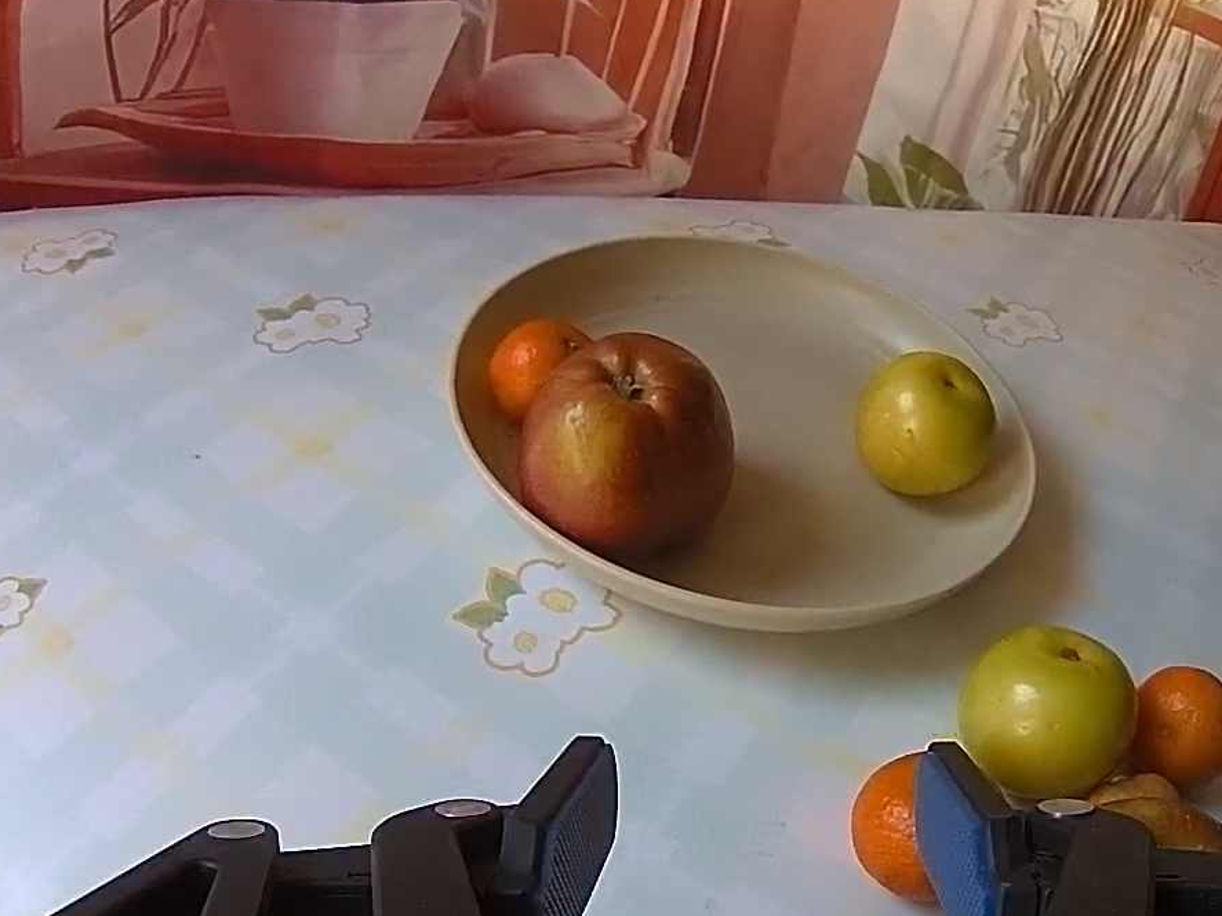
To place the red apple at (630,461) at the green apple at (922,424), which direction across the image would it travel, left or right?
right
From what you can see, is the green apple at (922,424) narrow enough to fit between fingers opened to 1 inch?
No
Is the red apple at (630,461) too wide to fit in the gripper, which opens to 1 inch?
Yes
